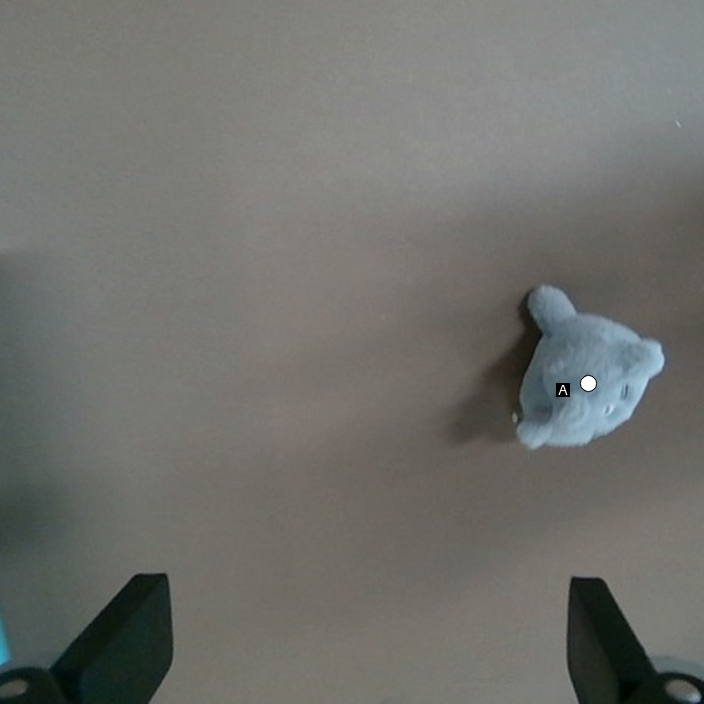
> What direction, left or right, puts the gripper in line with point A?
right
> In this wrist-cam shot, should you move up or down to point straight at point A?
up
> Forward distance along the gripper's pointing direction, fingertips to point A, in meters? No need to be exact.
approximately 0.26 meters
